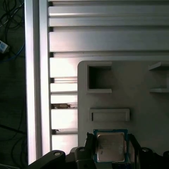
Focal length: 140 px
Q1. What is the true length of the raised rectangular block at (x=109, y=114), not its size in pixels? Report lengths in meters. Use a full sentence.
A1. End to end, the raised rectangular block at (x=109, y=114) spans about 0.057 m.

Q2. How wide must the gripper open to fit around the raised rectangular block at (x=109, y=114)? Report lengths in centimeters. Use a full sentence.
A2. The estimated width of the raised rectangular block at (x=109, y=114) is 1.9 cm.

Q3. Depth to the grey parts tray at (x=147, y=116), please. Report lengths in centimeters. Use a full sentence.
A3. The grey parts tray at (x=147, y=116) is at a depth of 21.0 cm.

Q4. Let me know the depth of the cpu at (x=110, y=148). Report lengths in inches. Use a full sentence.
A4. The estimated depth of the cpu at (x=110, y=148) from the camera is 5.8 in.

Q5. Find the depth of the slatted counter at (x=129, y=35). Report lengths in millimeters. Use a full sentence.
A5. The camera sees the slatted counter at (x=129, y=35) at a depth of 217 mm.

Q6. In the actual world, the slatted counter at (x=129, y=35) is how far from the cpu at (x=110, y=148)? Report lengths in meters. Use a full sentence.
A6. The actual distance between the slatted counter at (x=129, y=35) and the cpu at (x=110, y=148) is close to 0.165 m.

